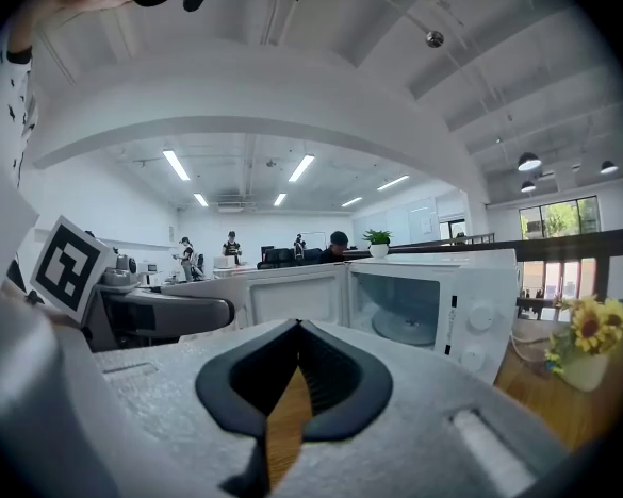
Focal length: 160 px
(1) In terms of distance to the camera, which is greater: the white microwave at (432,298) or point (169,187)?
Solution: Point (169,187).
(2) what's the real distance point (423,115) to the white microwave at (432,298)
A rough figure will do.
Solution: 3.4 meters.
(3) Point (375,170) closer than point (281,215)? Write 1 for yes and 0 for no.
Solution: 1
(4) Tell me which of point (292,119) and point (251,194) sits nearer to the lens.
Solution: Point (292,119).
